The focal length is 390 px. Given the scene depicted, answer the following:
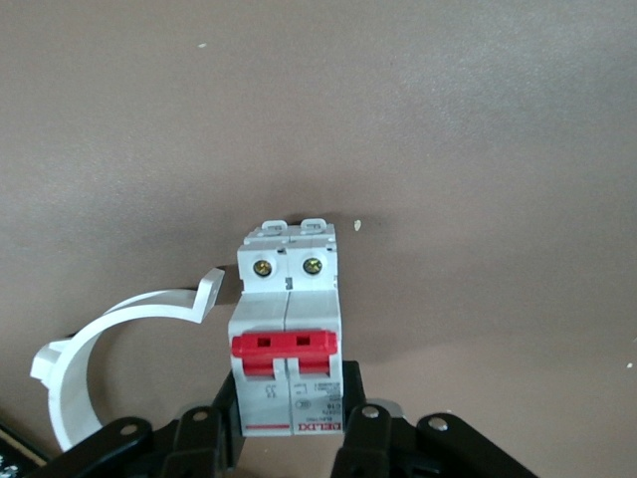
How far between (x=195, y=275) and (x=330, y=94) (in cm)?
10.8

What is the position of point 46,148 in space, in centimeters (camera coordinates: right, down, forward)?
(-13.0, -4.3, 18.0)

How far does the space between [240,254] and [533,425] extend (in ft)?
0.601

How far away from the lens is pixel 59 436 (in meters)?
0.195

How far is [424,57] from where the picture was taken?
0.165m

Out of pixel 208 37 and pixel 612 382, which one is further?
pixel 612 382

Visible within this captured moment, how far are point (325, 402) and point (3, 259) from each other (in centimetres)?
18.3

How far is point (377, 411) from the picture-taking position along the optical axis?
0.380 ft

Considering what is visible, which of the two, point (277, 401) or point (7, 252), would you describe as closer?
point (277, 401)

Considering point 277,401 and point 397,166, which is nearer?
point 277,401

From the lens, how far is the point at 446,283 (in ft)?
0.617

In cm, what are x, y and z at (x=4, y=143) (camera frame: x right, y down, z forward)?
(-15.0, -4.6, 18.1)

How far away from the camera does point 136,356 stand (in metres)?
0.205

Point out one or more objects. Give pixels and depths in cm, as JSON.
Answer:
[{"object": "breaker", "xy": [290, 339], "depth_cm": 11.9}]

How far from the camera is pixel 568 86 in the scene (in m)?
0.165

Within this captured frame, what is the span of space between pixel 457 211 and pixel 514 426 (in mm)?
123

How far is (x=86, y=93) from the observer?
17.4cm

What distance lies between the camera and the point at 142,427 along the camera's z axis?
10.9 cm
